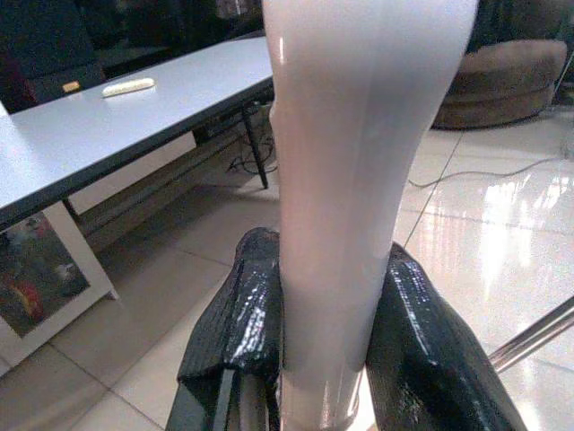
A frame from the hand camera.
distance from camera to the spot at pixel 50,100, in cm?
106.9

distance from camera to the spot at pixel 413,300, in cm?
6.8

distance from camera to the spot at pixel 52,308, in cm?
112.5

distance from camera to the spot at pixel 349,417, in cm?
9.7

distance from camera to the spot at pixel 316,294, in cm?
6.6

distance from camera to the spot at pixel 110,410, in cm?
89.8

